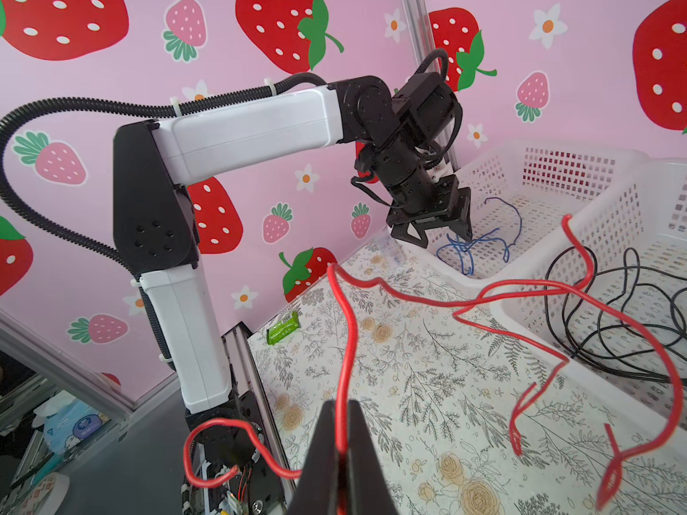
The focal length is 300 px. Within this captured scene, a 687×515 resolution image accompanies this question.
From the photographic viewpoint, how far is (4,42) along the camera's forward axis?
424 millimetres

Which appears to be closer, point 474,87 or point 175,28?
point 175,28

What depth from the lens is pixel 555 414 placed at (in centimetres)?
35.7

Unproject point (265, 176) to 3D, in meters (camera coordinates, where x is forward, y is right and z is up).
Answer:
(0.660, -0.176, 0.170)

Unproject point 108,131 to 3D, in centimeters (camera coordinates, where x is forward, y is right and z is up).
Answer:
(51.2, -41.1, 20.6)

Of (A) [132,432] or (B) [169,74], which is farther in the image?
(A) [132,432]

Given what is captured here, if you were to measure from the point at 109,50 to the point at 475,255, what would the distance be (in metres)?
0.722

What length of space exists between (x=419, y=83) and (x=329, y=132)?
0.133m

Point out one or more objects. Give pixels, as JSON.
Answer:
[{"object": "red cable", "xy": [352, 340]}]

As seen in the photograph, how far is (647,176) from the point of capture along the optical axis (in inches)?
16.65

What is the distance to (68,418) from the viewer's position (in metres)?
0.643

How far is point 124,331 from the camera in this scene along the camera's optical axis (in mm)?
636

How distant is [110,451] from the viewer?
0.617 metres

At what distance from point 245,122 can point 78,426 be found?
76.4 centimetres

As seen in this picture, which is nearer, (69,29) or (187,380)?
(187,380)

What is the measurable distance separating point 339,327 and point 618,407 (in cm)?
42.3

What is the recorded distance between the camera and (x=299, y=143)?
12.06 inches

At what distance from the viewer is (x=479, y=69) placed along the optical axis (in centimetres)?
65.9
